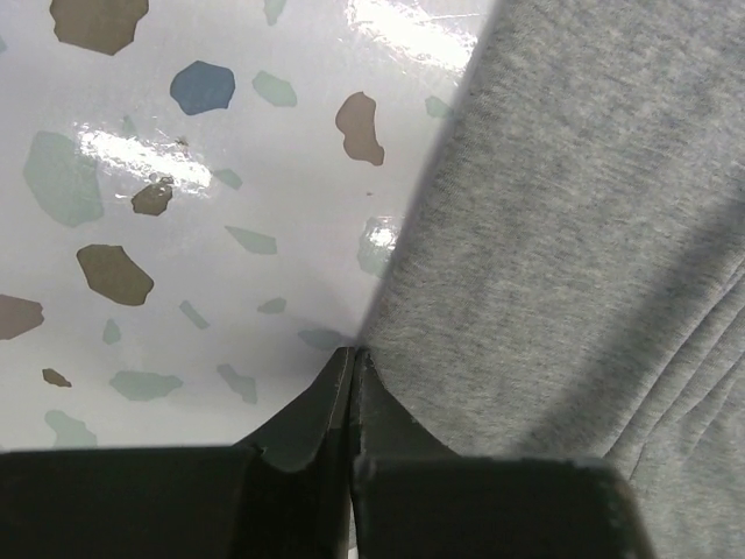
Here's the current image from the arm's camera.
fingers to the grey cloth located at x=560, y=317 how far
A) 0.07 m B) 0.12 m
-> A) 0.07 m
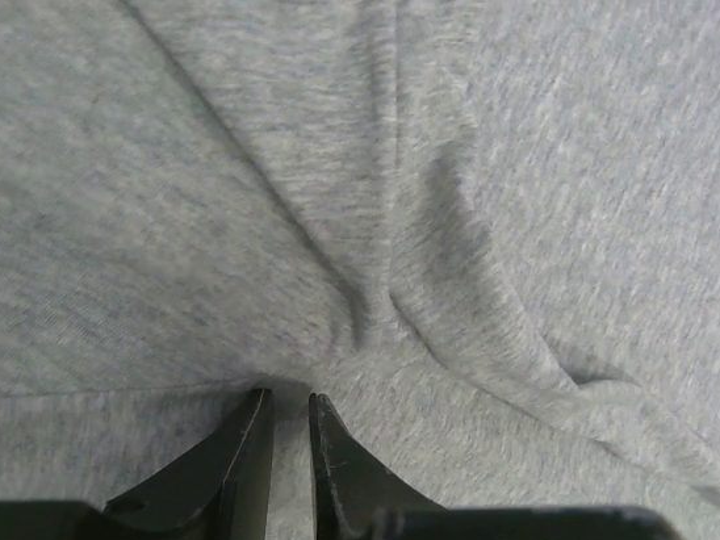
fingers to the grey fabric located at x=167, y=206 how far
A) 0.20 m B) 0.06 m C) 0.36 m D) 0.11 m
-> B) 0.06 m
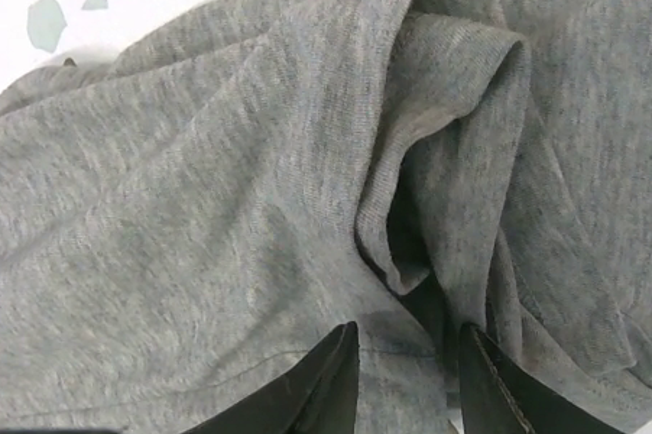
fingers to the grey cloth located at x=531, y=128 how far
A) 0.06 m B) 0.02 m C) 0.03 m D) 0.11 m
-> A) 0.06 m
